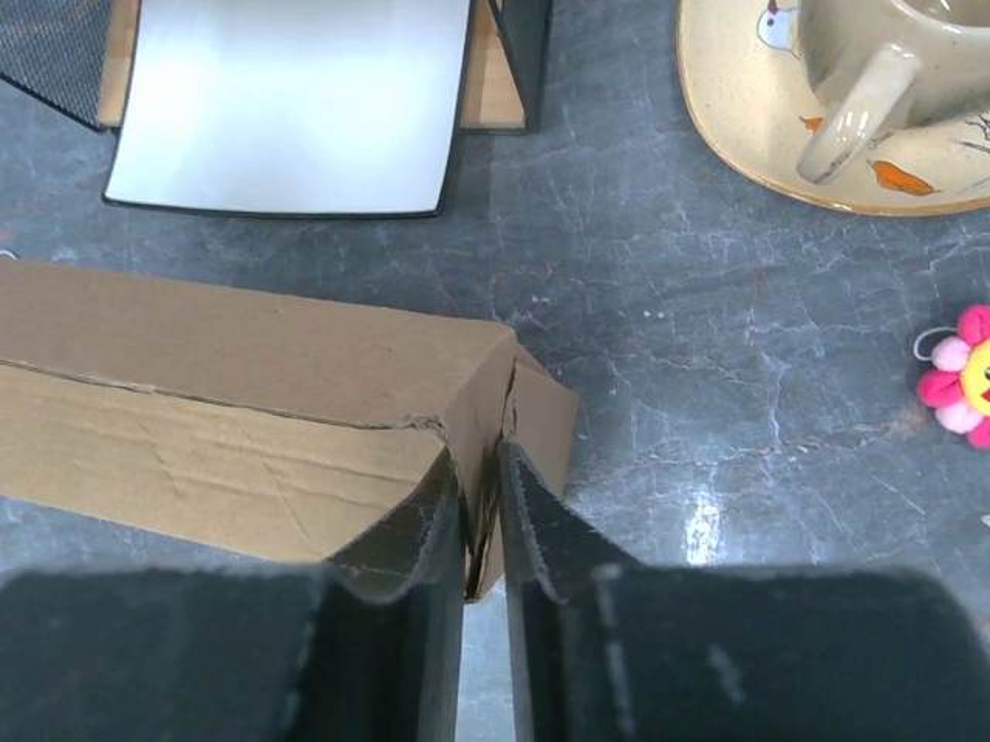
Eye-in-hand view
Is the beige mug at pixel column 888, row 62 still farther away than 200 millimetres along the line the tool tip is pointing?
no
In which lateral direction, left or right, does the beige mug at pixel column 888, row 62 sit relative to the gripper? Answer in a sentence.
To reach the beige mug at pixel column 888, row 62, the hand has to go right.
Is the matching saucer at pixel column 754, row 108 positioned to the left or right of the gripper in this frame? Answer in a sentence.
Relative to the gripper, the matching saucer at pixel column 754, row 108 is on the right.
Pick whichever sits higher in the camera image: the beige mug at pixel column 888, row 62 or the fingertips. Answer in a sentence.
The beige mug at pixel column 888, row 62 is higher in the camera image.
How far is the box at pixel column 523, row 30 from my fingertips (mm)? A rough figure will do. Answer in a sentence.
The box at pixel column 523, row 30 is located 240 millimetres from the end effector's fingertips.
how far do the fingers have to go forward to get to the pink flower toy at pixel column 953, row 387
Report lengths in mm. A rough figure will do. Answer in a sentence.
Depth-wise, along the approach, the pink flower toy at pixel column 953, row 387 lies in front of the fingers by 88 millimetres.
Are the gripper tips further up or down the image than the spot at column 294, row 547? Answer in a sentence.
The gripper tips are further up in the image.
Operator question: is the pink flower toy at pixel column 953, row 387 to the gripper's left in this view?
no
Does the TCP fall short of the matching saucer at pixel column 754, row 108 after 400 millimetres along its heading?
no
